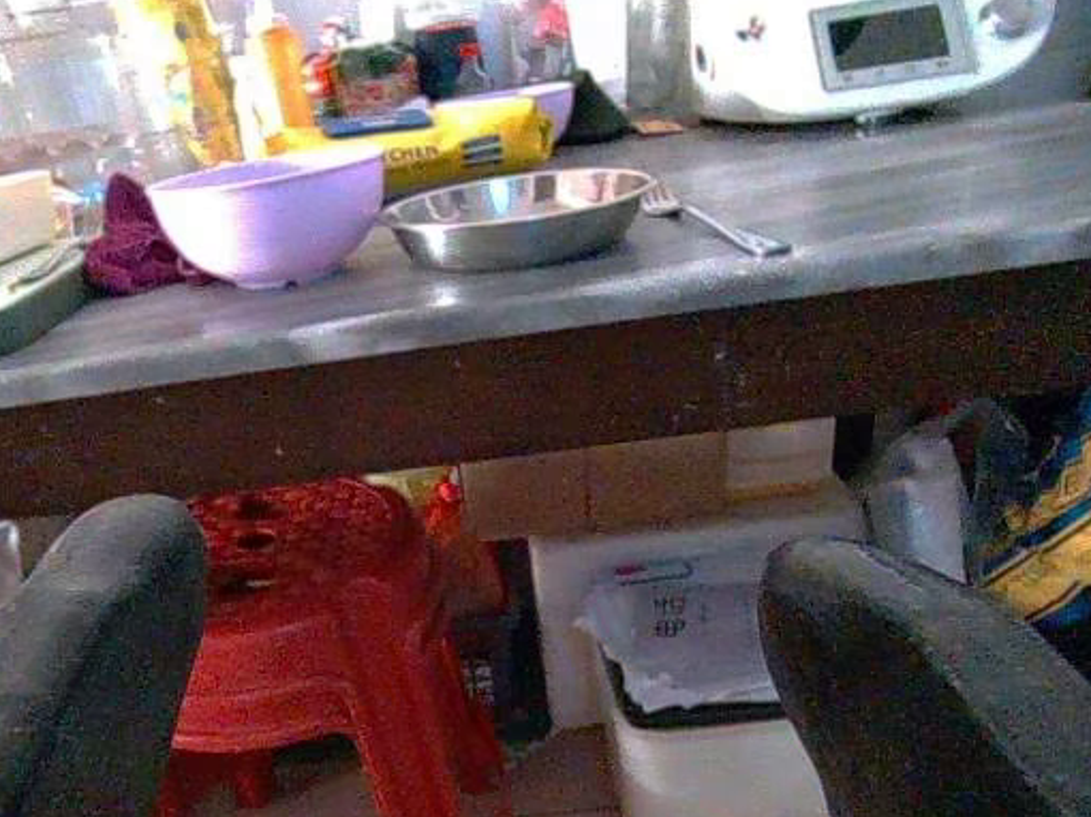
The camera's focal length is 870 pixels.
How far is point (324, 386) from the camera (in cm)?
43.4
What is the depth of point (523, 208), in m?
0.51
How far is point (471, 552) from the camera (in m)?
1.03
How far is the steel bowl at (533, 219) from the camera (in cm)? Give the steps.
Physical span ≈ 12.5 cm
Edge pixels: (399, 238), (638, 205)
Span in pixels = √((638 - 399)² + (238 - 205)²) = 241 px
Depth = focal length · physical span / span in pixels = 870 · 12.5 / 241 = 45.1 cm
